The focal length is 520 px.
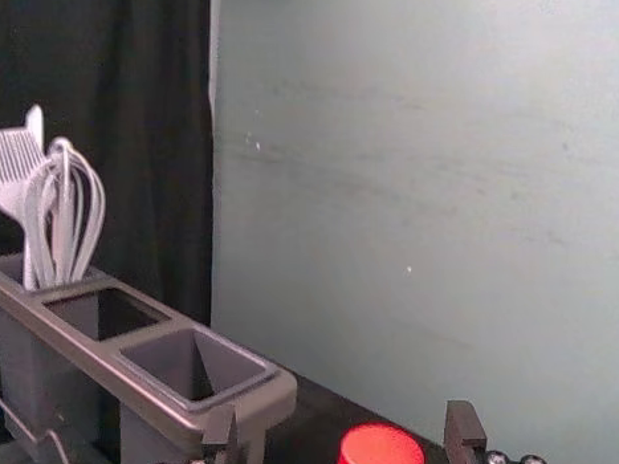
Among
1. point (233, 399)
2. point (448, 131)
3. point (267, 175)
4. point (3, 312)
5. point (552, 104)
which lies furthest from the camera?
point (267, 175)

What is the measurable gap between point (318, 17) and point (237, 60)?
0.617ft

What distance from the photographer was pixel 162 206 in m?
1.01

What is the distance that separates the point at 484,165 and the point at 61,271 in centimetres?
55.6

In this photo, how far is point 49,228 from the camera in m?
0.34

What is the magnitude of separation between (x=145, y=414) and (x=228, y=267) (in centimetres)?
83.9

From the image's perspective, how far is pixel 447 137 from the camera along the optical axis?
2.388 feet

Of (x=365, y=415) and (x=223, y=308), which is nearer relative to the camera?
(x=365, y=415)

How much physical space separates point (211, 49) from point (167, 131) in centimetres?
17.2

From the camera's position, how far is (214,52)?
963 mm

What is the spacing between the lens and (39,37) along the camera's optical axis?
80.6cm

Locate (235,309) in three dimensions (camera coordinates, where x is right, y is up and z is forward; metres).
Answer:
(-0.151, -0.158, 1.062)

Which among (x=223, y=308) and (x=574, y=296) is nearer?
(x=574, y=296)

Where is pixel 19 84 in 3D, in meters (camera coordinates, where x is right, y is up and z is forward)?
(-0.457, 0.233, 0.809)

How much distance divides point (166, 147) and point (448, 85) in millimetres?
529

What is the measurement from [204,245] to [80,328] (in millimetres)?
730

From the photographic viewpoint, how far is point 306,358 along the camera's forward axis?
3.175 feet

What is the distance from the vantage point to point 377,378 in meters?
0.88

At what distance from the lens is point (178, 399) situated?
212 millimetres

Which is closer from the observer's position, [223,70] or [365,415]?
[365,415]

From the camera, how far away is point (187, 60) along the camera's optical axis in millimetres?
938

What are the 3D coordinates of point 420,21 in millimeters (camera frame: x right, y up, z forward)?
(154, 291, 720)

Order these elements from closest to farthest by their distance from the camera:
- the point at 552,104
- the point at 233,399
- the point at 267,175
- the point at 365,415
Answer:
1. the point at 233,399
2. the point at 365,415
3. the point at 552,104
4. the point at 267,175
